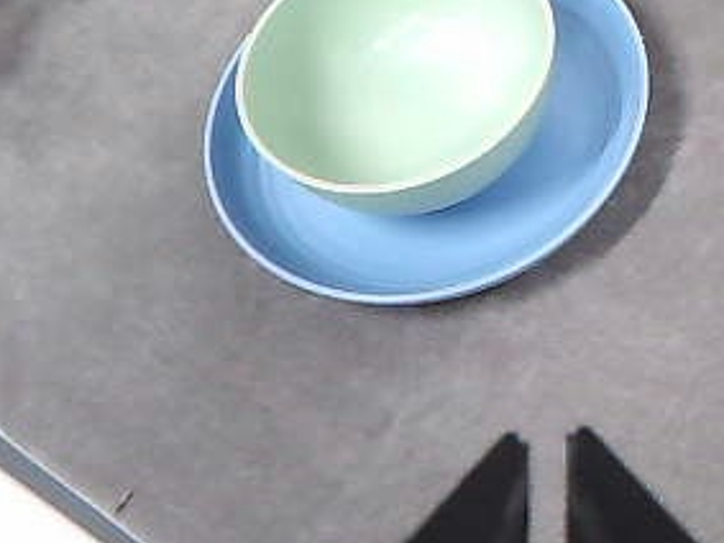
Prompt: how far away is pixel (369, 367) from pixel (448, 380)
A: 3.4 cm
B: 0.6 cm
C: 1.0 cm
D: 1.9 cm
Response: A

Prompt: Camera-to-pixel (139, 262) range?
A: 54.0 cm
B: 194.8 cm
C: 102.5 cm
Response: A

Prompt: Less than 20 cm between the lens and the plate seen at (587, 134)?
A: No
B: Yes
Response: A

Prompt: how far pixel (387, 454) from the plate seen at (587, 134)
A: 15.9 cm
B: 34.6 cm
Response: A

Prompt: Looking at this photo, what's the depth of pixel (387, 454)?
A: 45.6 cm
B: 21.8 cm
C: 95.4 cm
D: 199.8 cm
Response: A

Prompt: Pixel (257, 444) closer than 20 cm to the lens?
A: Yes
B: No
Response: B

